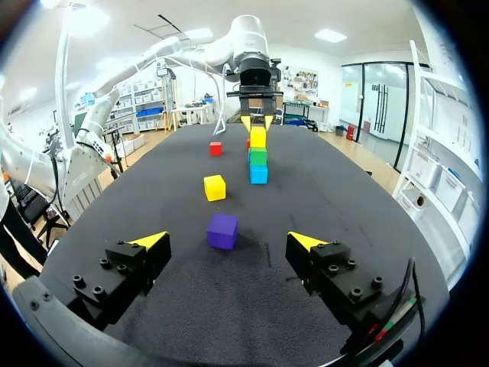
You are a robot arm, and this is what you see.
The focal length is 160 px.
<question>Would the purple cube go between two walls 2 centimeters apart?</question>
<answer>No.</answer>
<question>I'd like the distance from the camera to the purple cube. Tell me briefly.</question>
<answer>17 centimeters from the camera.</answer>
